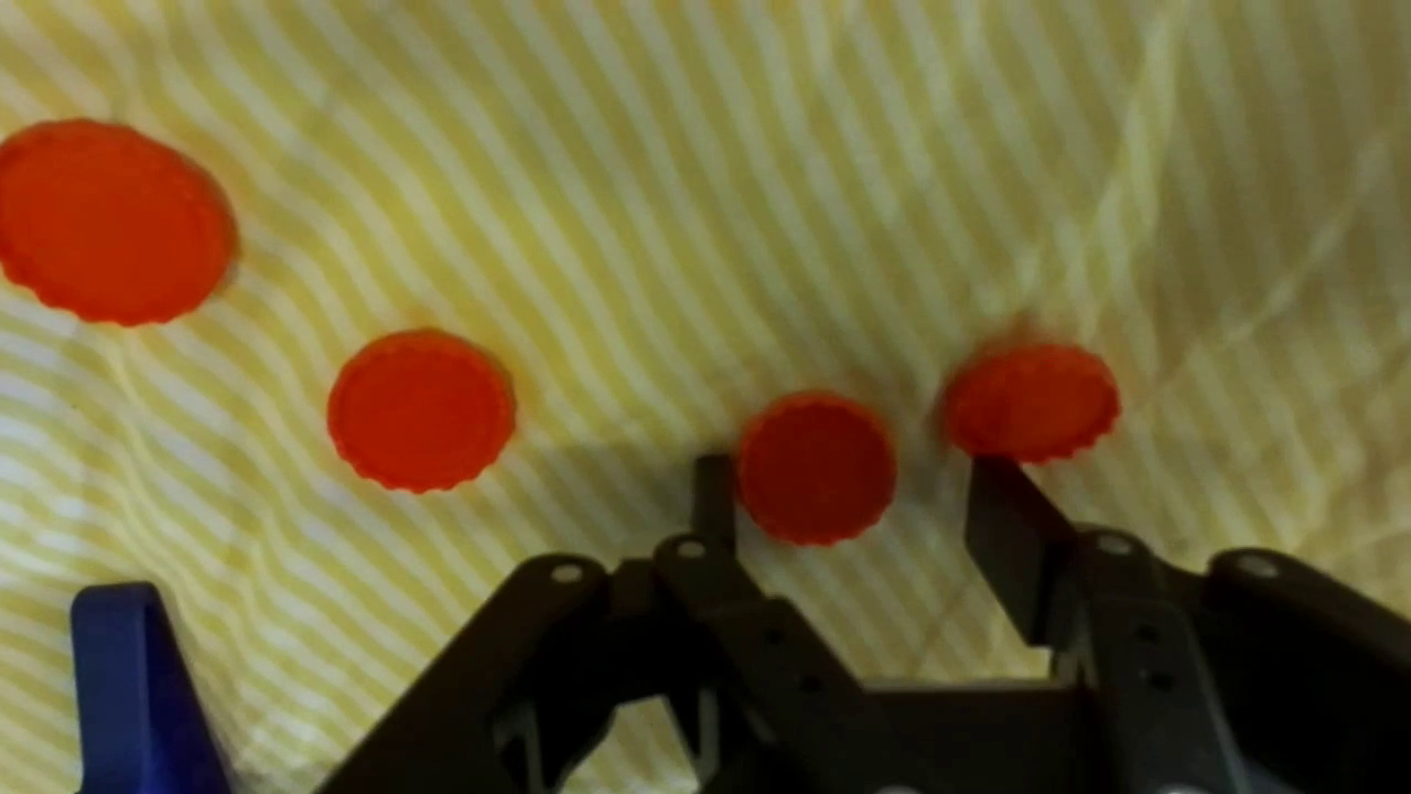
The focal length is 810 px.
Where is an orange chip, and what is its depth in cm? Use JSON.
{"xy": [816, 473], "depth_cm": 15.9}
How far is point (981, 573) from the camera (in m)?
0.16
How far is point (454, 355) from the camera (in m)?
0.14
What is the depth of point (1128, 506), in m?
0.17
